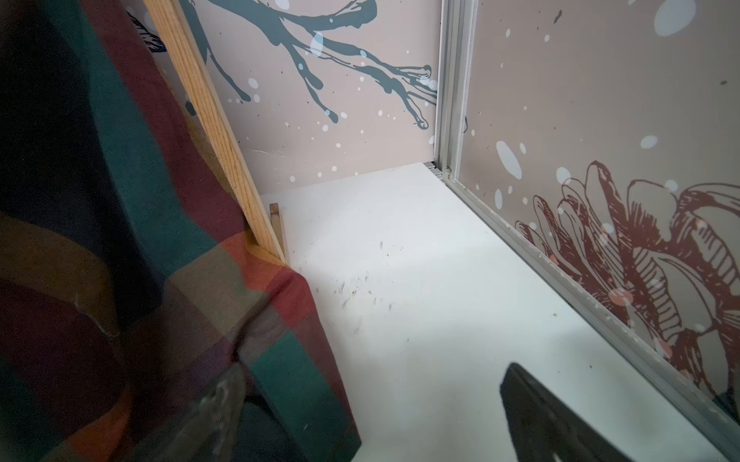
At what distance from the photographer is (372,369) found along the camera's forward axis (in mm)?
207

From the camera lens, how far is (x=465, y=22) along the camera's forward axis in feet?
1.286

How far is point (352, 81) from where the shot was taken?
0.448 m

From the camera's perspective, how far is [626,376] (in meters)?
0.191

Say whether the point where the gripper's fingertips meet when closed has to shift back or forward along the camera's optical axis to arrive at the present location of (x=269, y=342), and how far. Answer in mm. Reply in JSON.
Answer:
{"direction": "forward", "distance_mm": 81}

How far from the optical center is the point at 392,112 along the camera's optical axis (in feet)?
1.605

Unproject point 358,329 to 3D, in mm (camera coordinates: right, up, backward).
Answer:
(-12, -85, -235)

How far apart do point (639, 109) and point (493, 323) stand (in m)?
0.210

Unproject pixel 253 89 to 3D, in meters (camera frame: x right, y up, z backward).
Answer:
(-0.189, 0.208, -0.416)

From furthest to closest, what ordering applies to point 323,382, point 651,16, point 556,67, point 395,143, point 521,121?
point 395,143 > point 521,121 > point 556,67 > point 651,16 > point 323,382

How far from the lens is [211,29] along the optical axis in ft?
1.207

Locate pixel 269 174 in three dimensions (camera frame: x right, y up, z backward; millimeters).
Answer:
(-187, 92, -478)

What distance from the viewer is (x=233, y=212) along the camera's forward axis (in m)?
0.201

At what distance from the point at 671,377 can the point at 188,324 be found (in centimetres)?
38.5

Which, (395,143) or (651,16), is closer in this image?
(651,16)

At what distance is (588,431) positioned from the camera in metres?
0.063

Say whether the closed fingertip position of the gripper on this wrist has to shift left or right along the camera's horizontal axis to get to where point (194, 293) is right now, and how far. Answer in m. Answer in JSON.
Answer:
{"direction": "left", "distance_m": 0.115}

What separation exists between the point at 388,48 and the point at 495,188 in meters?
0.283

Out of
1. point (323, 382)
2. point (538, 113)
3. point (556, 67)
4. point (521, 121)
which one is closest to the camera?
point (323, 382)

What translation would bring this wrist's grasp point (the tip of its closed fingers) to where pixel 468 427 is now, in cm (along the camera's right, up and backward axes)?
(6.3, -7.1, -7.5)

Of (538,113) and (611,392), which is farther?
(538,113)

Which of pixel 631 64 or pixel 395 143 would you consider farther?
pixel 395 143

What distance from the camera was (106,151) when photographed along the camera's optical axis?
0.510 feet

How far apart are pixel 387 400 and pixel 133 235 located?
0.197 metres

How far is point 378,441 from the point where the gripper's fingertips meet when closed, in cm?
10.8

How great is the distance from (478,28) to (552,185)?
245 millimetres

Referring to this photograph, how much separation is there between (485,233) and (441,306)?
4.90 inches
